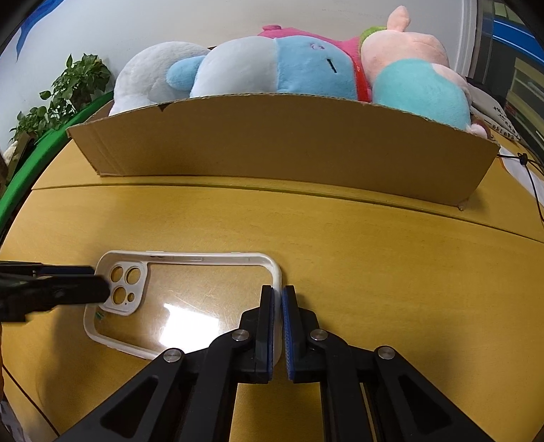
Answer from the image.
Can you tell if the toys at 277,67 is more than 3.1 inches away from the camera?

Yes.

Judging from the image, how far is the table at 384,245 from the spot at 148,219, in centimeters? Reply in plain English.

The spot at 148,219 lies at a distance from the table at 384,245 of about 19.4 centimeters.

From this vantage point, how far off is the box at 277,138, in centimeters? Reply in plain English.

The camera is separated from the box at 277,138 by 14.7 centimeters.

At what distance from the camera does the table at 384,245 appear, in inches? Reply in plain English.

The table at 384,245 sits 5.5 inches from the camera.

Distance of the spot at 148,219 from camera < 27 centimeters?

Yes.

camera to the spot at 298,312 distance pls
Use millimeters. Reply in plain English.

Looking through the camera, the spot at 298,312 is about 91 millimeters away.

